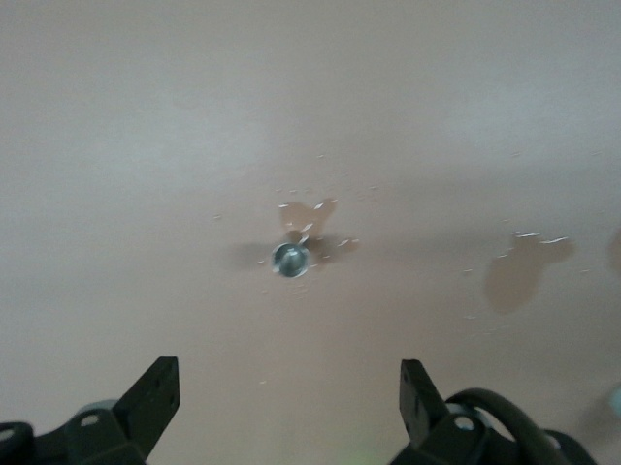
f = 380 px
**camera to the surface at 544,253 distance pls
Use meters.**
It's roughly 0.611 meters from the lens.

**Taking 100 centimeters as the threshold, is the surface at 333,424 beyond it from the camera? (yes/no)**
no

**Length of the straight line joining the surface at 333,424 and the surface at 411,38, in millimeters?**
About 656 millimeters apart.

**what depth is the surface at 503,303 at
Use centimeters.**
Around 62.9 centimeters.

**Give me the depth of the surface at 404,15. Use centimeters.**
54.5 centimeters, roughly.

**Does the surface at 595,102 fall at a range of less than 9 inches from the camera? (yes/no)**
no

